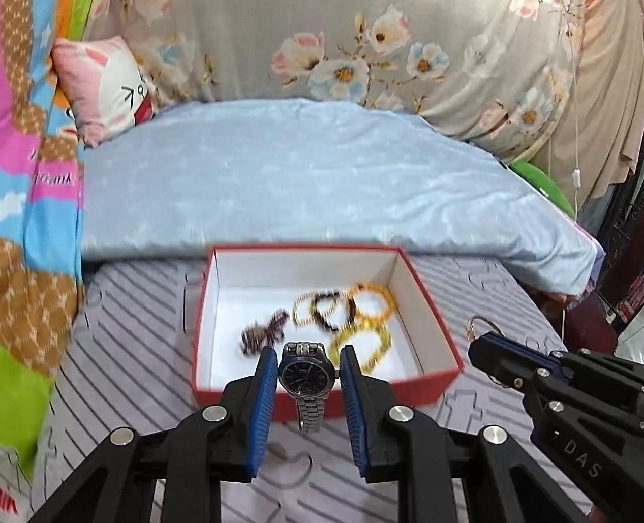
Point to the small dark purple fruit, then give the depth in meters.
Not in view
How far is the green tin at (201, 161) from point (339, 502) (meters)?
No green tin in this image
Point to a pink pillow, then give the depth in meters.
(102, 84), 0.582 m
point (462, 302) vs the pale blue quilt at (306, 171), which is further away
The pale blue quilt at (306, 171)
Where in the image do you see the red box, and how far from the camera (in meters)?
(438, 328), 0.292 m
